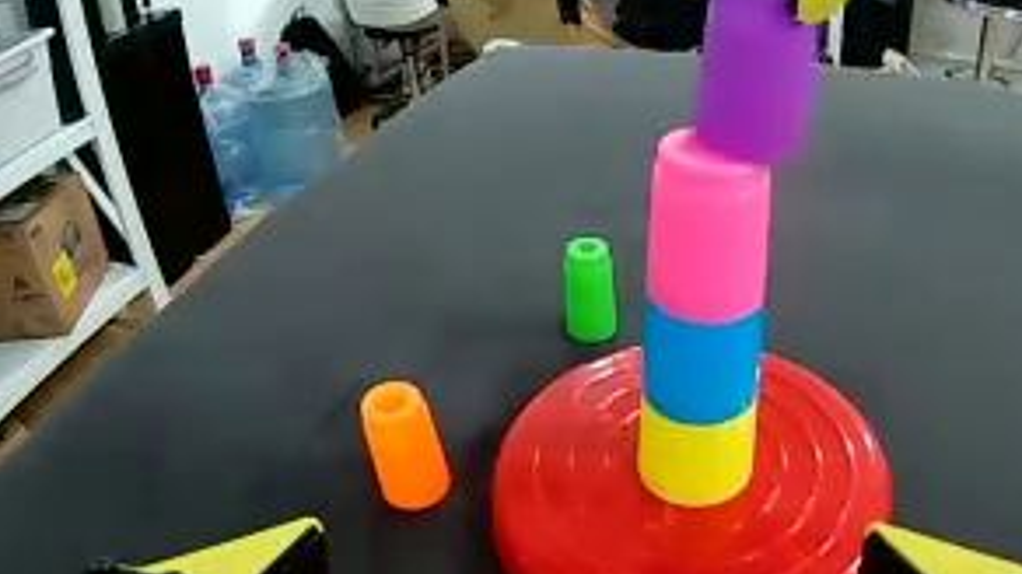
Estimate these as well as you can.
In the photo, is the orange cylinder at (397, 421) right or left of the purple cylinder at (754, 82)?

left

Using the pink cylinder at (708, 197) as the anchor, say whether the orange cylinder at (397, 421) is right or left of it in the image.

left

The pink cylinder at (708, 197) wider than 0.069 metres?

no

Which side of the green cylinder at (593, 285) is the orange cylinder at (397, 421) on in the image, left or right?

left

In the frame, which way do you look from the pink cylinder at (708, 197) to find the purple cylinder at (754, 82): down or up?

up

